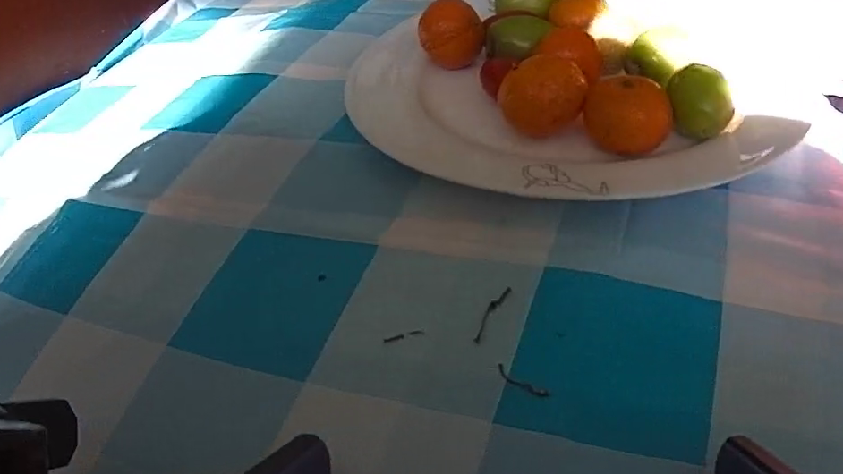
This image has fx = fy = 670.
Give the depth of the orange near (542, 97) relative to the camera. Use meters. From where the picture was taken, the orange near (542, 97) is about 0.233 m away.
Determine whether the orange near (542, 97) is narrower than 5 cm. Yep.
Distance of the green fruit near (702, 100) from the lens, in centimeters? Seen from the camera, the green fruit near (702, 100) lies at a depth of 22.9 cm.
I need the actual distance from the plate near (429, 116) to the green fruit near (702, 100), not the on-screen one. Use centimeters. The distance of the plate near (429, 116) from the green fruit near (702, 100) is about 10.8 cm.
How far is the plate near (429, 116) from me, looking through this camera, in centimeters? The range from the camera to the plate near (429, 116) is 26.1 cm.
